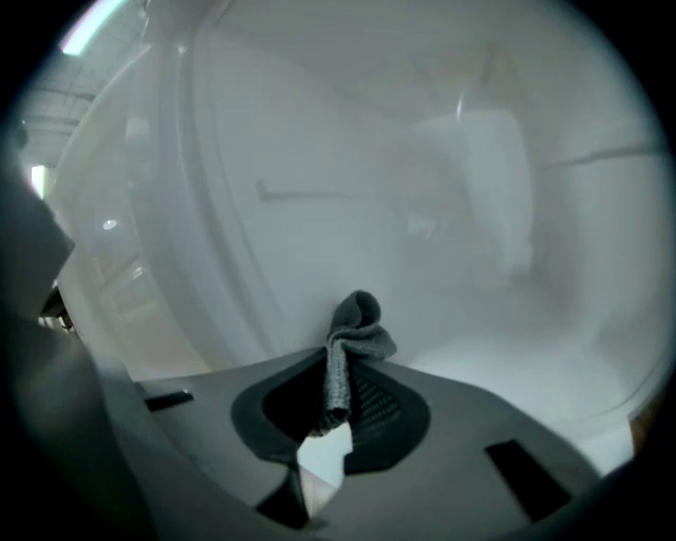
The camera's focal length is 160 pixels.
- the spot at pixel (x=435, y=215) depth (from camera): 14.3 cm.
- the spot at pixel (x=424, y=250) camera depth: 15.5 cm.
- the spot at pixel (x=221, y=204) distance from viewpoint: 12.6 cm.
- the spot at pixel (x=288, y=124) distance to camera: 12.7 cm.
- the spot at pixel (x=450, y=191) depth (from camera): 13.1 cm.
- viewer distance to the spot at pixel (x=467, y=162): 11.4 cm.
